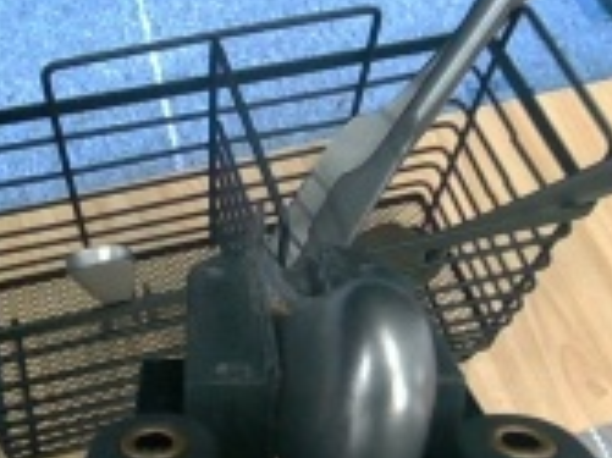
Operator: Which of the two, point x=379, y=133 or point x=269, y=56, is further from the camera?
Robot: point x=269, y=56
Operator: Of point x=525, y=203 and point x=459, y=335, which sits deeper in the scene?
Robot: point x=459, y=335
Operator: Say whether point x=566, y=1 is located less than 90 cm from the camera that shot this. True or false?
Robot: false
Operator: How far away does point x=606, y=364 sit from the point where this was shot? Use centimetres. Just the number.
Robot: 37.2
